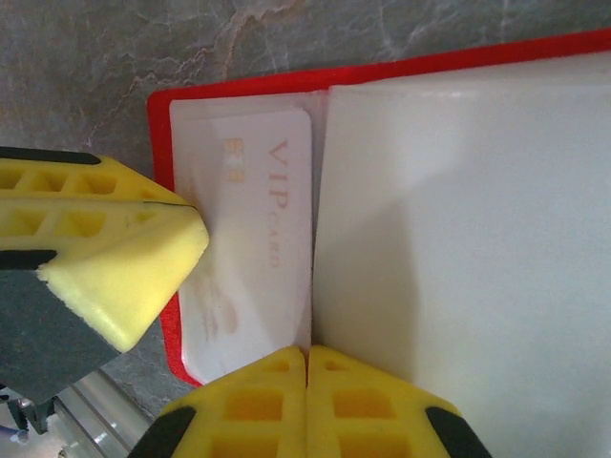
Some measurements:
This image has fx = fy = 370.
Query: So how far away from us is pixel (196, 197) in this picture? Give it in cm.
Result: 11.4 cm
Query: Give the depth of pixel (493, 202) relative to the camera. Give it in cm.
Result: 6.3 cm
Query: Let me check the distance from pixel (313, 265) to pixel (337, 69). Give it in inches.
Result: 1.8 in
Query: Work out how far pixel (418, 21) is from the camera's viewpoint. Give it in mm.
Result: 71 mm
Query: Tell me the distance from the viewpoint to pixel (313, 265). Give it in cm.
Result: 9.2 cm
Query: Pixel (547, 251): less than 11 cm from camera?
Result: yes
